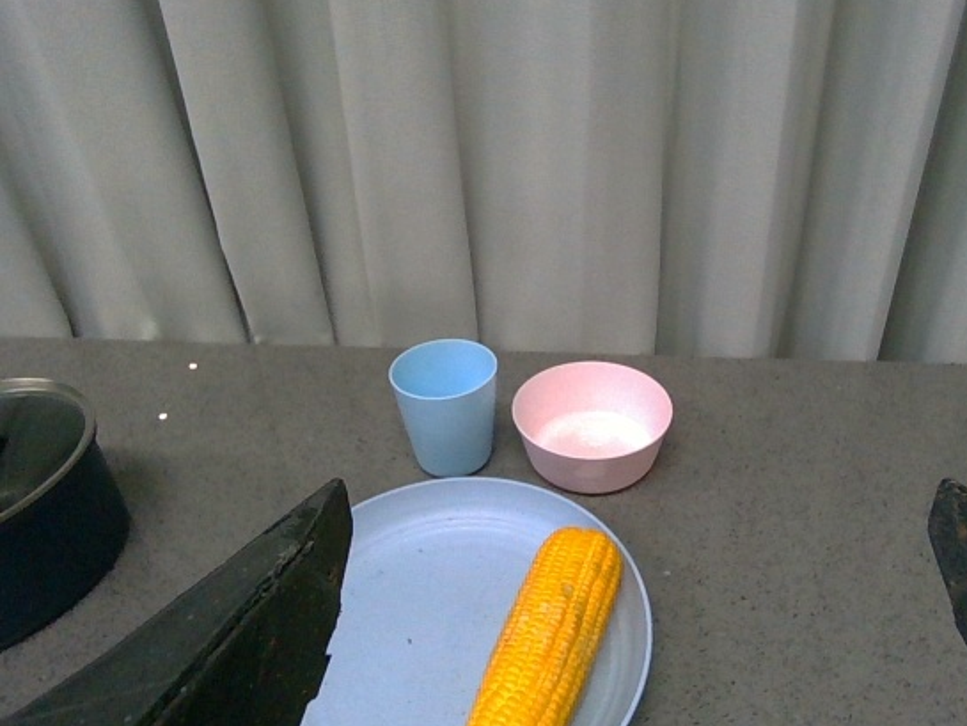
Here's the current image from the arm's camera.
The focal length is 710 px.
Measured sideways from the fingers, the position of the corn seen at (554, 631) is 16 mm left.
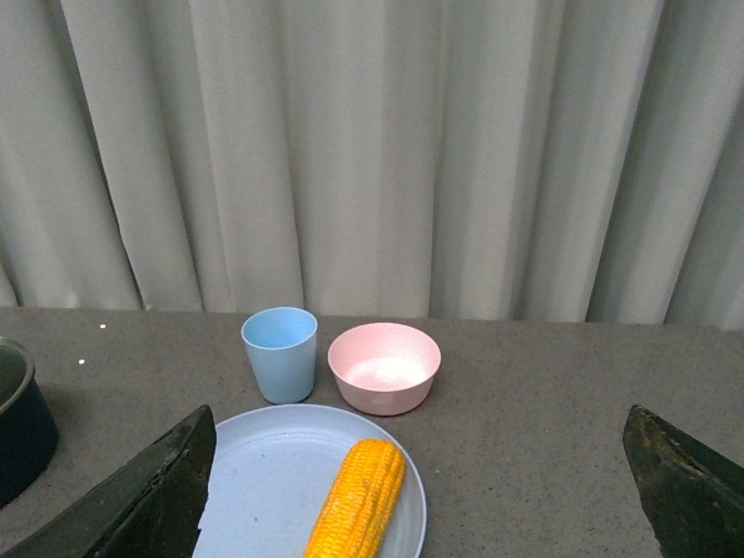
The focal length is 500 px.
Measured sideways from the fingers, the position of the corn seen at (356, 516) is 18 mm left.
